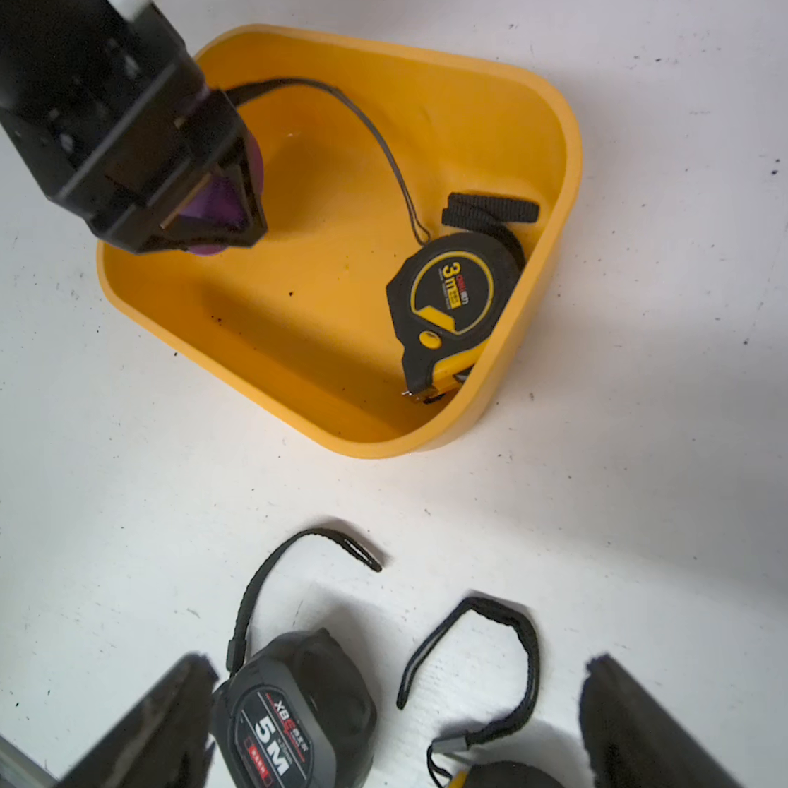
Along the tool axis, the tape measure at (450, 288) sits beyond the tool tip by 15 centimeters.
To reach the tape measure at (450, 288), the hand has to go right.
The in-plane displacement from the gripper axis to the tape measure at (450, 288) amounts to 3 centimeters right and 4 centimeters up.
